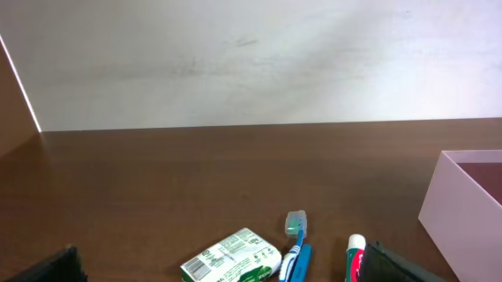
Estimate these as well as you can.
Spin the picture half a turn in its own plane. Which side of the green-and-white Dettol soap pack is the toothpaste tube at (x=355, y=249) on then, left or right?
left
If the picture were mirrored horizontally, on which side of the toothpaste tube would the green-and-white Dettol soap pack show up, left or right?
right
